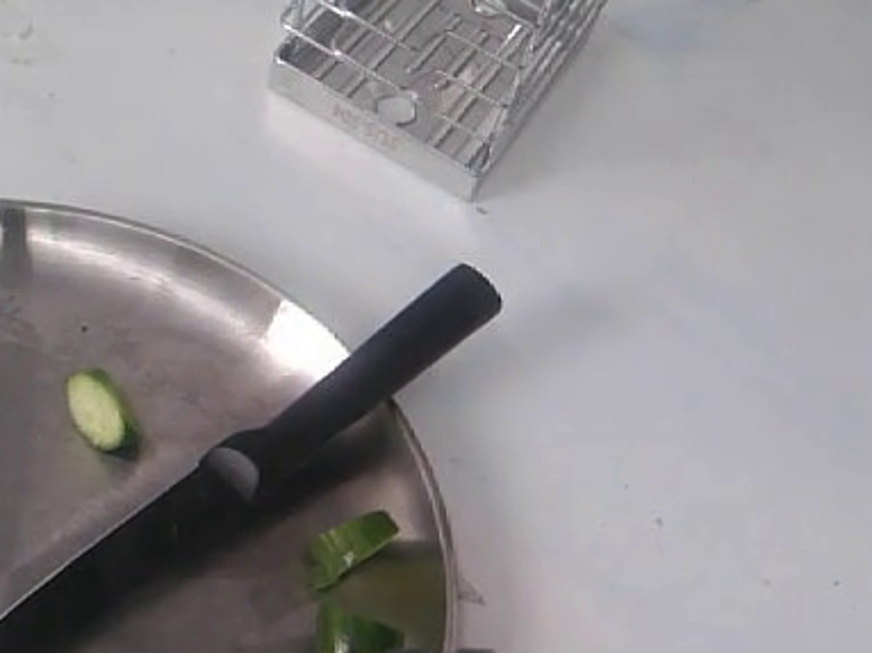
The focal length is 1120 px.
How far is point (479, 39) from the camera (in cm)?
52.1
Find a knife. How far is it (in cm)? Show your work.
Position in the image: (242, 472)
Endpoints: (164, 491), (207, 550)
Span in pixels = √((207 − 164)² + (550 − 491)²) = 73 px
Physical span ≈ 2.3 cm
Depth = focal length × physical span / span in pixels = 1120 × 2.3 / 73 = 35.3 cm
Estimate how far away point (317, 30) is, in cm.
48.3
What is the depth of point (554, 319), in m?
0.43
